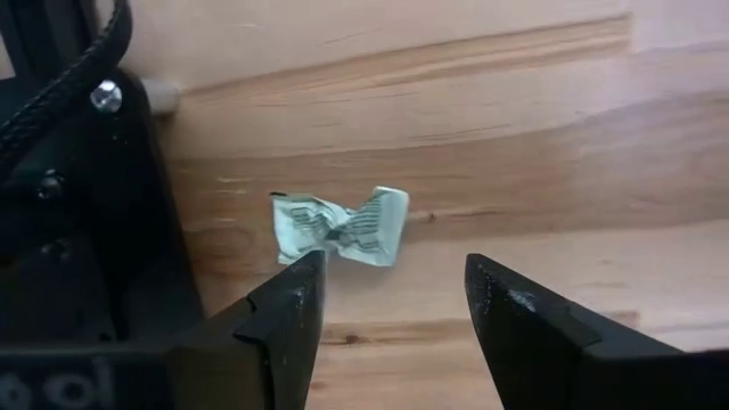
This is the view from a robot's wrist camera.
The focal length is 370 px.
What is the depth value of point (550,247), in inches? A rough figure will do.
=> about 5in
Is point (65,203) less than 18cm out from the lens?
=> yes
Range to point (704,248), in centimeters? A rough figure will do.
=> about 13cm
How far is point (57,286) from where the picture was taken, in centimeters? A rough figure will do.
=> about 11cm
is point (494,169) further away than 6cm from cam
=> yes
